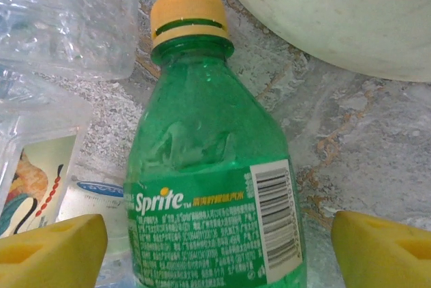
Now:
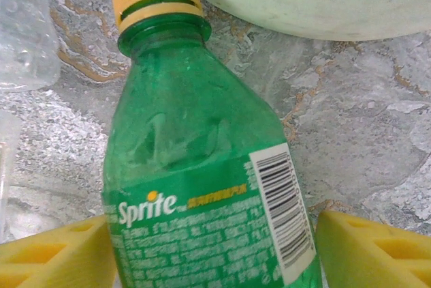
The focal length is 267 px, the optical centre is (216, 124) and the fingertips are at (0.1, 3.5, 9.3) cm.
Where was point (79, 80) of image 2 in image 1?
[144, 77]
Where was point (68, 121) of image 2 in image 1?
[129, 112]
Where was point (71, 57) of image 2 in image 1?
[140, 56]
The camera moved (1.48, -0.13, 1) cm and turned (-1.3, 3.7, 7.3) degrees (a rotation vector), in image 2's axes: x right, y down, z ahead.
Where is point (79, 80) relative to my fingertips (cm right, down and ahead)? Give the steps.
In image 1: (144, 77)
Lens distortion: small
Without the rotation = (144, 77) rotated by (1.3, -3.7, -7.3) degrees = (119, 81)
Parallax in x = 119 - 79 = 40 px
Pixels from centre = 119 - 216 = -97 px
Depth = (focal length · move right - pixels from centre · move ahead) / parallax = (267 · 1.48 - (-97) · 1) / 40 = (395.16 - (-97)) / 40 = 492.16 / 40 = 12.3 cm
Right of the camera = (x - centre x) · depth / focal length = (79 - 216) · 12.3 / 267 = -6.3 cm
Down from the camera = (y - centre y) · depth / focal length = (80 - 124) · 12.3 / 267 = -2.0 cm
From the fingertips = (right, down, depth) - fingertips = (-6.3, -2.0, 12.3) - (0.1, 3.5, 9.3) = (-6.4, -5.5, 3.0) cm
Would closing now pinch that exact spot? no
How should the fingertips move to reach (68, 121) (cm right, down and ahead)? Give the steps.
In image 1: (129, 112)
Lens distortion: small
Without the rotation = (129, 112) rotated by (1.3, -3.7, -7.3) degrees = (108, 118)
Parallax in x = 108 - 68 = 40 px
Pixels from centre = 108 - 216 = -108 px
Depth = (focal length · move right - pixels from centre · move ahead) / parallax = (267 · 1.48 - (-108) · 1) / 40 = (395.16 - (-108)) / 40 = 503.16 / 40 = 12.6 cm
Right of the camera = (x - centre x) · depth / focal length = (68 - 216) · 12.6 / 267 = -7.0 cm
Down from the camera = (y - centre y) · depth / focal length = (121 - 124) · 12.6 / 267 = -0.1 cm
From the fingertips = (right, down, depth) - fingertips = (-7.0, -0.1, 12.6) - (0.1, 3.5, 9.3) = (-7.1, -3.6, 3.3) cm
Would closing now pinch that exact spot? no
